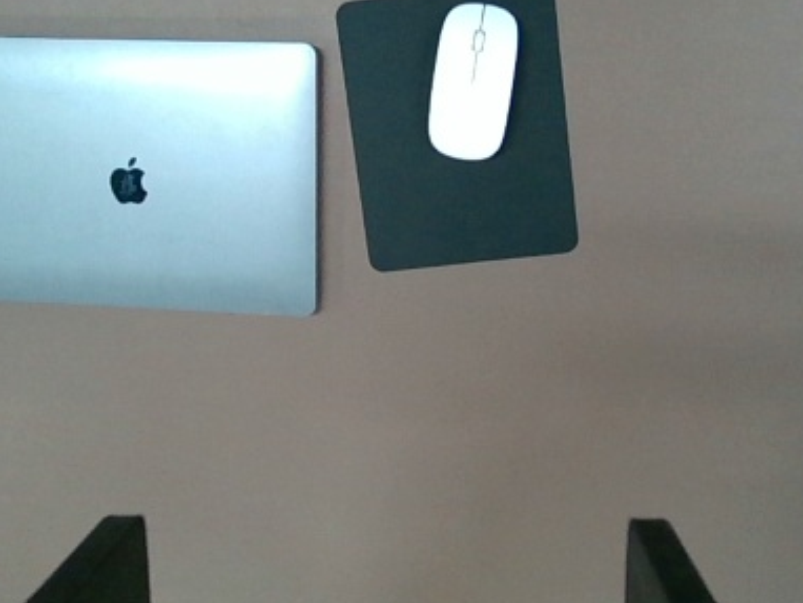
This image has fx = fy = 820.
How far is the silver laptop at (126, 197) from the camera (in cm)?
65.2
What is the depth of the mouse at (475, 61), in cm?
58.9
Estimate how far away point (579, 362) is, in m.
0.65
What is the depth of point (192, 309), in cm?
65.9
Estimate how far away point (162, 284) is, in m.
0.66
